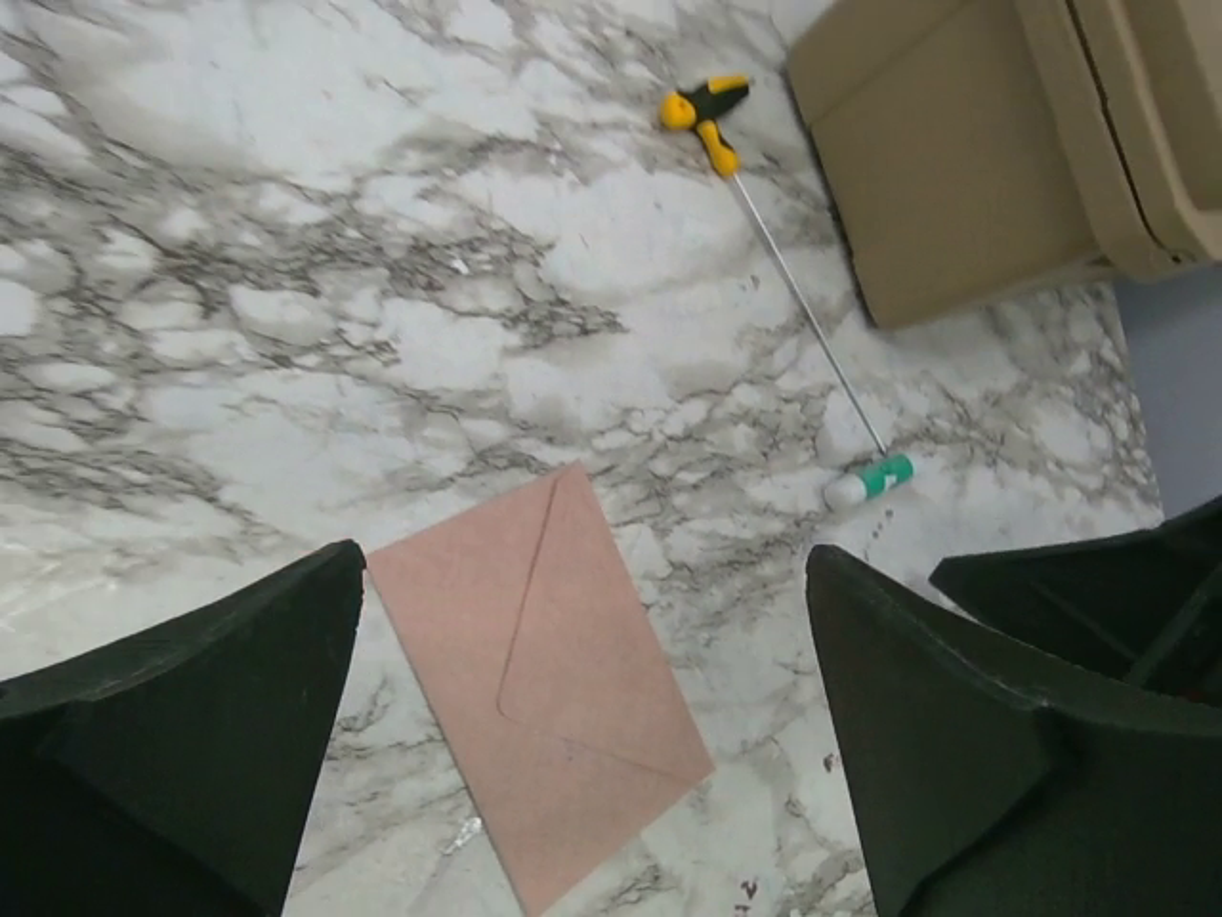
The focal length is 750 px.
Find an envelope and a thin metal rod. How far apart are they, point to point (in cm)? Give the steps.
Envelope: pixel (520, 621), depth ≈ 32.7 cm
Thin metal rod: pixel (739, 186), depth ≈ 45.5 cm
Offset across the image ≈ 26.6 cm
Depth offset = 45.5 - 32.7 = 12.8 cm
Straight-line distance = √(offset across the image² + depth offset²) = √(26.6² + 12.8²) = 29.5 cm
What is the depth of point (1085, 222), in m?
0.360
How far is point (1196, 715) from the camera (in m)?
0.066
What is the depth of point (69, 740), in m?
0.069
